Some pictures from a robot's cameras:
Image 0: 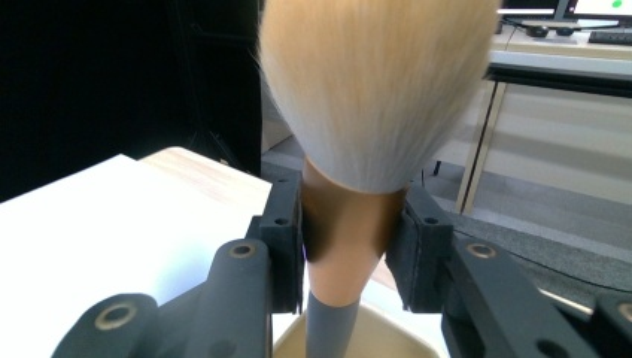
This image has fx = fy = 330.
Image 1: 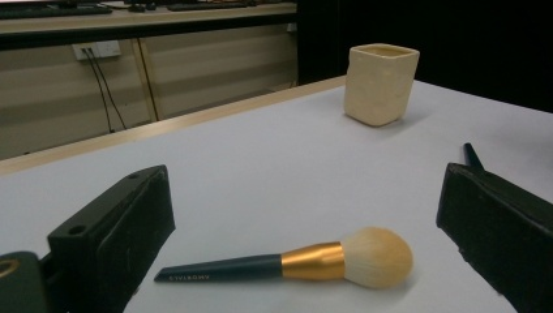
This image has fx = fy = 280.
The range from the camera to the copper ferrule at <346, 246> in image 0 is 8.6 cm.
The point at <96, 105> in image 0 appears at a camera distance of 122.6 cm.
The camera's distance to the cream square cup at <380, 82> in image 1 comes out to 40.1 cm.
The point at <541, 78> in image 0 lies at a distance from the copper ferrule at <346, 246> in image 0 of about 89.9 cm.
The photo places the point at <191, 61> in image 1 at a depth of 148.8 cm.
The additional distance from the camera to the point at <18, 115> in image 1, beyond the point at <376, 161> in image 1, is 77.9 cm.
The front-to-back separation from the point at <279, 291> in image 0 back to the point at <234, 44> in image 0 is 114.2 cm.
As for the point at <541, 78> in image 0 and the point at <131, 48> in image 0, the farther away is the point at <131, 48> in image 0.
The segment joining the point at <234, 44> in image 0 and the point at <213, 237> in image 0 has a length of 103.5 cm.
